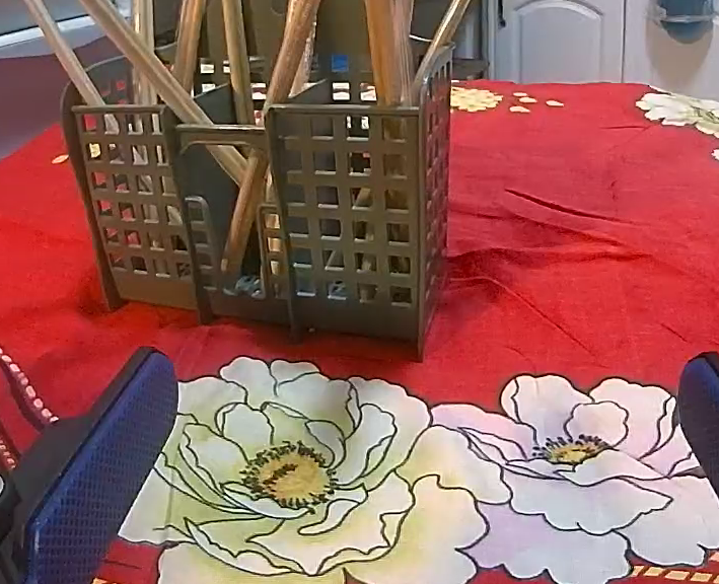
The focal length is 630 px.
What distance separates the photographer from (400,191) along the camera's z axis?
239 millimetres

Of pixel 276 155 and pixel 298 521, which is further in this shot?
pixel 276 155

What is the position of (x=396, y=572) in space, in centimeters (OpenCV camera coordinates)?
(0.9, 8.3, 17.0)

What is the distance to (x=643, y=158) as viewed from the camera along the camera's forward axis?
43.4cm

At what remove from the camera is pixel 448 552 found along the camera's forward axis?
17.4cm

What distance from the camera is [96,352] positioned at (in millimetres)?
270

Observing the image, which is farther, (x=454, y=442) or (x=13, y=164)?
(x=13, y=164)

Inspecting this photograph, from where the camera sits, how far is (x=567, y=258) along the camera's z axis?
306 millimetres

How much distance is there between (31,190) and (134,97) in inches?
8.31

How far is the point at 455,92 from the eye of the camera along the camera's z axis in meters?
0.60

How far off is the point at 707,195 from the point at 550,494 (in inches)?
10.91

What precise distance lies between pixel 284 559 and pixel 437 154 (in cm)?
17.0

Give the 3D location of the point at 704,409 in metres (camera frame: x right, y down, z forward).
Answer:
(0.058, 0.022, 0.095)

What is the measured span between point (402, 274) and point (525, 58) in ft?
5.58

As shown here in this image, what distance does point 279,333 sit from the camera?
0.922 feet

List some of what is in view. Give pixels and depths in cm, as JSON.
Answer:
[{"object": "grey-green slotted utensil holder", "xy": [272, 195], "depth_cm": 25.6}, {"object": "red flowered tablecloth", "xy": [688, 250], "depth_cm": 30.0}]

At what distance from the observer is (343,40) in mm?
280

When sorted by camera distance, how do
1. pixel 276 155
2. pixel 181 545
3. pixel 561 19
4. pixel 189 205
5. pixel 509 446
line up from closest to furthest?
pixel 181 545 → pixel 509 446 → pixel 276 155 → pixel 189 205 → pixel 561 19
